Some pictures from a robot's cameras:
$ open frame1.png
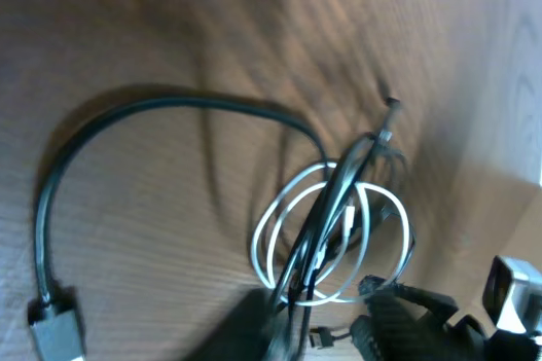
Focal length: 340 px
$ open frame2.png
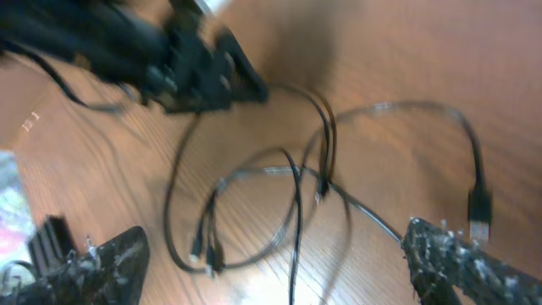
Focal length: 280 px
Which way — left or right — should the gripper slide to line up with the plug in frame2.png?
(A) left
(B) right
(B)
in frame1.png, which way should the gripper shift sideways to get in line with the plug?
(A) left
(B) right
(A)
